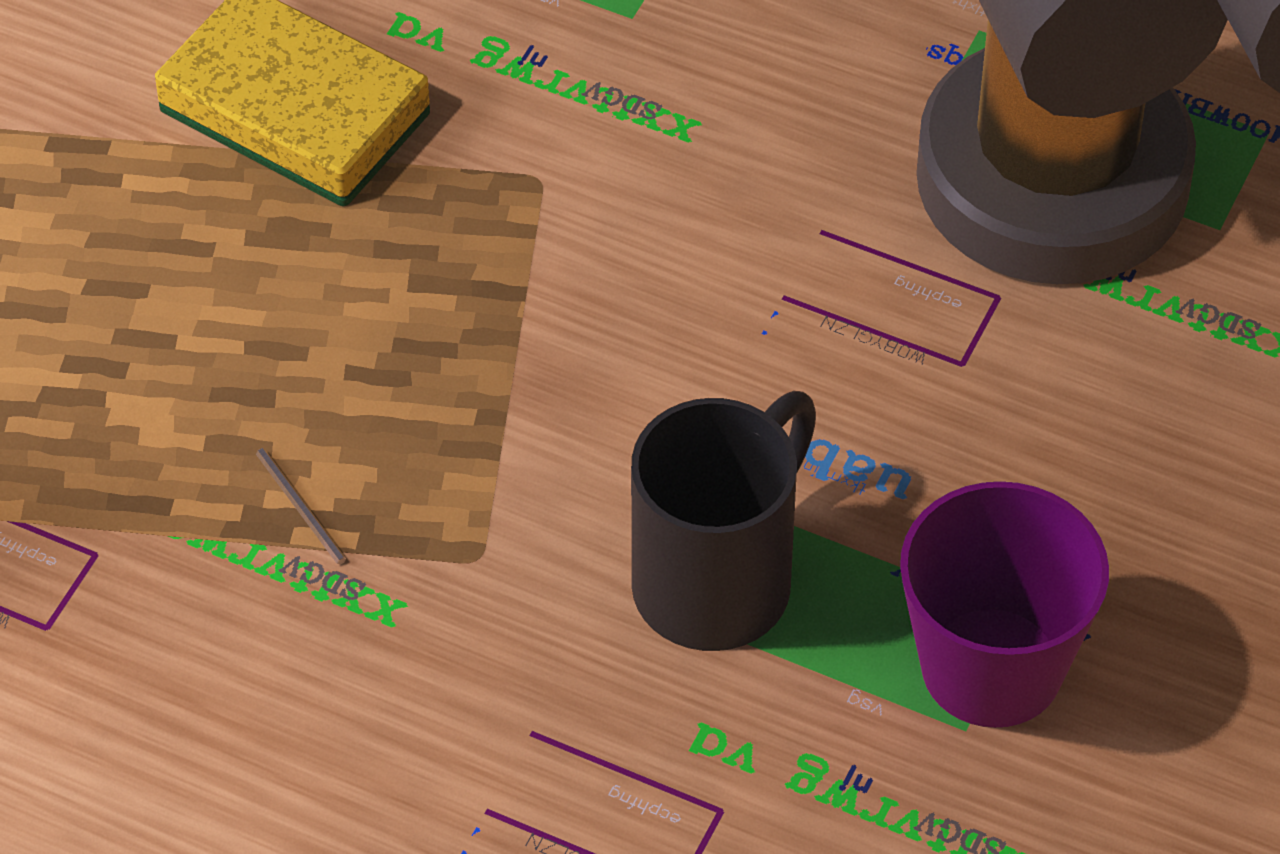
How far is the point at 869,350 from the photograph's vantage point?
1.877 metres

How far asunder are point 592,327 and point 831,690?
218mm

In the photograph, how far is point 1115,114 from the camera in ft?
6.059

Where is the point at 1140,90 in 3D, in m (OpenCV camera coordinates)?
(0.216, -0.145, 1.812)

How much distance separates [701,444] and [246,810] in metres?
0.244

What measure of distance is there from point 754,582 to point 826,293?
19.6 cm

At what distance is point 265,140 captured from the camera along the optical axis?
1.921 metres

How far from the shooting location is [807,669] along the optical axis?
1.778 meters

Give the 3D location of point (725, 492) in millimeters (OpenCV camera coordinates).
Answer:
(37, 28, 1801)

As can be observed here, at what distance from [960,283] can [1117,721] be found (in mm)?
239

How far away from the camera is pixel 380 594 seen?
1801mm

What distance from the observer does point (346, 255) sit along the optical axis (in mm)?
1909

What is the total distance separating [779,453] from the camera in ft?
5.743

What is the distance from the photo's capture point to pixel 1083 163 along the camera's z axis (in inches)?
73.53

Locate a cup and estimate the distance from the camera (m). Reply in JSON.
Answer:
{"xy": [1000, 598], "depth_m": 1.786}

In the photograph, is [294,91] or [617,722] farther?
[294,91]
